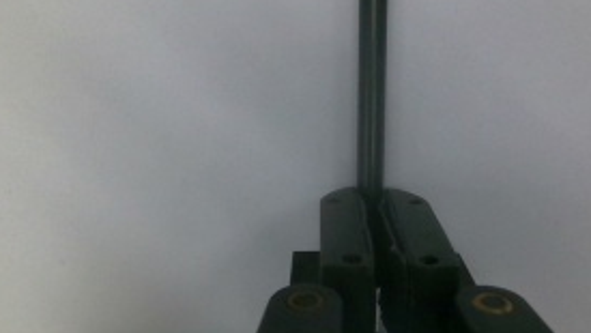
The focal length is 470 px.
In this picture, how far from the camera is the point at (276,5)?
10.1 centimetres

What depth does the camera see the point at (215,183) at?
10.9 centimetres

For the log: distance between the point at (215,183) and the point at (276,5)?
4.1 centimetres

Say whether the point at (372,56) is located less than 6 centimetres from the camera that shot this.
no

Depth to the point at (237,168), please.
10.7 centimetres

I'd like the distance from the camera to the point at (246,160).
10.7 centimetres

